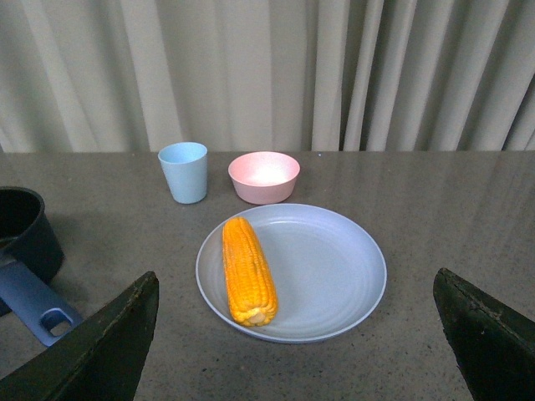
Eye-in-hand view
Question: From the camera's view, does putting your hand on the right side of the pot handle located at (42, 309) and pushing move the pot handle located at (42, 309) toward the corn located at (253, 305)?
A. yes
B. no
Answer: B. no

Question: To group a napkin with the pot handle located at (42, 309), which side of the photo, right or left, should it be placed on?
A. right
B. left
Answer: B. left

